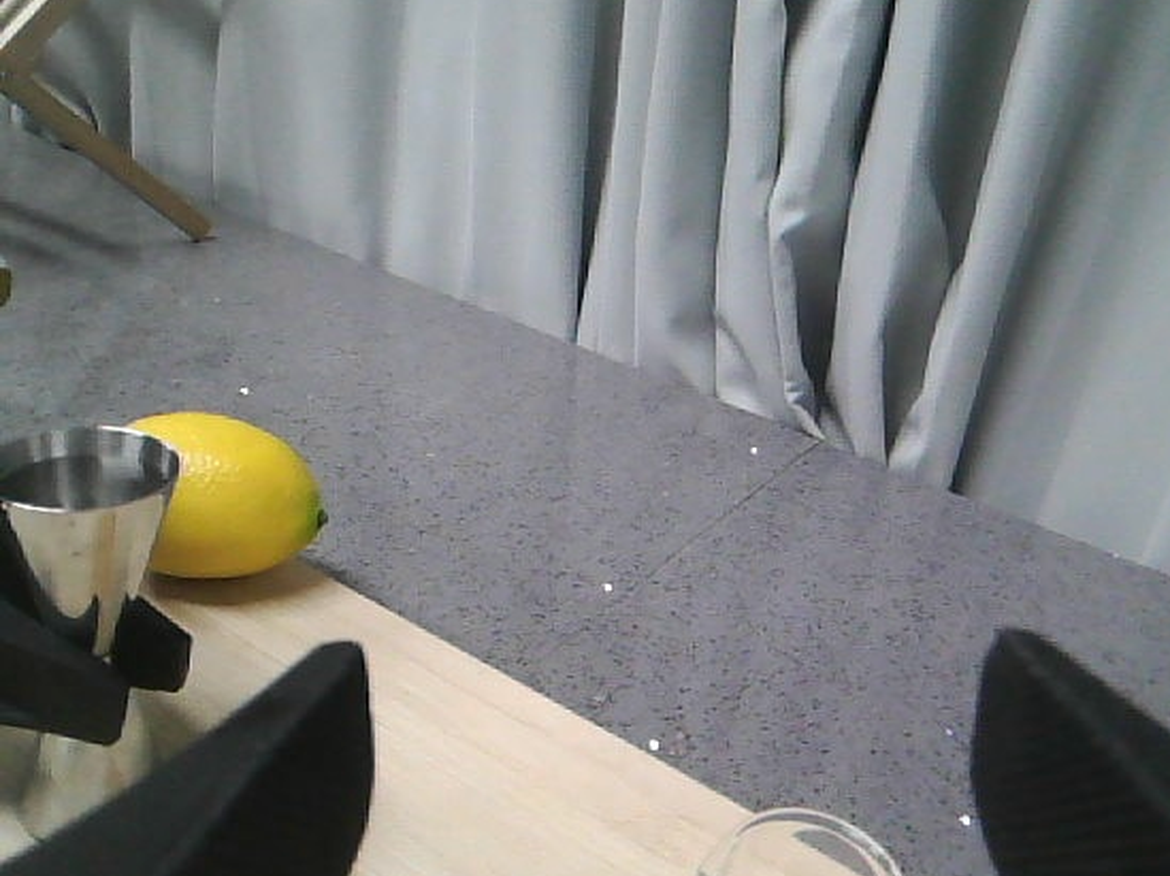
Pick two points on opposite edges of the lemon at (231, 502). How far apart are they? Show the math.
Physical span ~ 6.4 cm
Edges: (217, 414), (244, 576)
Apparent span = sqrt((244 - 217)**2 + (576 - 414)**2) = 164 px
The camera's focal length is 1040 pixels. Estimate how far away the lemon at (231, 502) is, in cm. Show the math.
Depth = focal length * physical span / apparent span = 1040 * 6.4 / 164 = 40.6 cm
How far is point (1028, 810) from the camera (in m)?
0.10
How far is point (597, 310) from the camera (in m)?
0.74
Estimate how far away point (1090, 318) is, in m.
0.59
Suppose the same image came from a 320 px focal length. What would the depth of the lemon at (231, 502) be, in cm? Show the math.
Depth = focal length * physical span / apparent span = 320 * 6.4 / 164 = 12.5 cm
